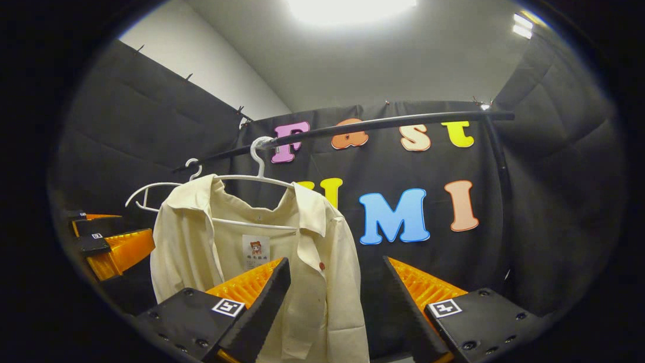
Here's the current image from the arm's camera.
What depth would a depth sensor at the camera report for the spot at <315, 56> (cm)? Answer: Relative to the camera, the spot at <315, 56> sits at a depth of 186.3 centimetres.
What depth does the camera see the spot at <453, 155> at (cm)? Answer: The spot at <453, 155> lies at roughly 84.5 centimetres from the camera.
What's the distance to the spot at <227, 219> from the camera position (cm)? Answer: The camera is separated from the spot at <227, 219> by 31.5 centimetres.
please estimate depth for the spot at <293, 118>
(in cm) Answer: The range from the camera to the spot at <293, 118> is 129.1 centimetres.
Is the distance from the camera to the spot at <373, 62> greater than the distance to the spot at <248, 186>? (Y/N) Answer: Y.
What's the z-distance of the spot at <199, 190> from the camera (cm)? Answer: From the lens, the spot at <199, 190> is about 27.3 centimetres away.
